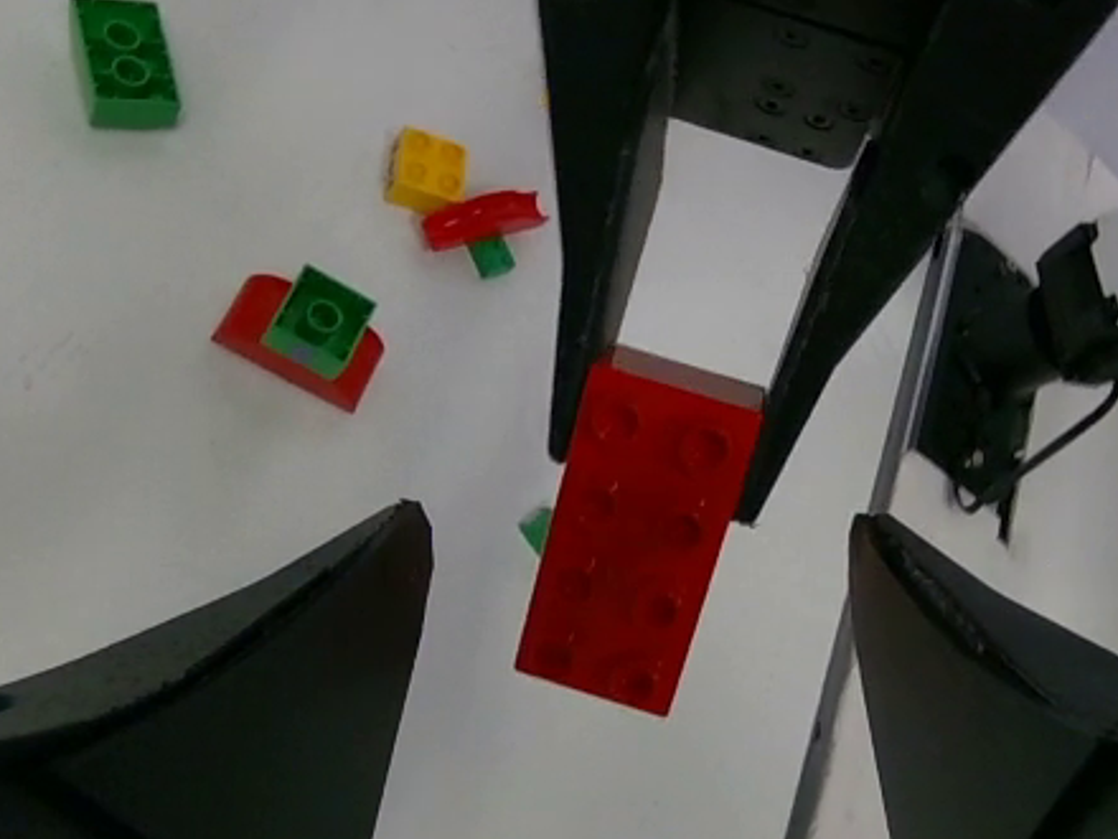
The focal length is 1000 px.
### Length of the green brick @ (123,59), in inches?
Approximately 2.1 inches.

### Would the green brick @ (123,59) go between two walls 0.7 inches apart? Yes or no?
No.

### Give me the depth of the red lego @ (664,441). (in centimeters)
Approximately 17.5 centimeters.

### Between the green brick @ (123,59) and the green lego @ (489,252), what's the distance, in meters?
Approximately 0.169 meters.

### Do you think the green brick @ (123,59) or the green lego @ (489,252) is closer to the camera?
The green brick.

